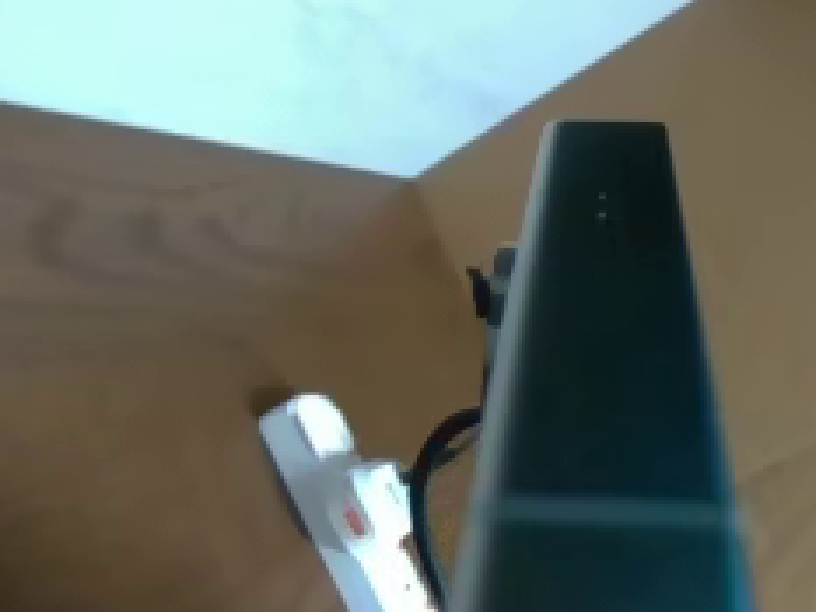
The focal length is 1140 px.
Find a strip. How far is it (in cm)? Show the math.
Location: (365, 543)
Edge pixels: (323, 563), (408, 521)
Span in the image = √((408 − 323)² + (563 − 521)²) = 95 px
Actual span ≈ 5.8 cm
Depth = focal length × actual span / span in the image = 1140 × 5.8 / 95 = 69.6 cm
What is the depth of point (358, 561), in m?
0.679
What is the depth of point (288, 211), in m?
0.868
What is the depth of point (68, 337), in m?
0.585
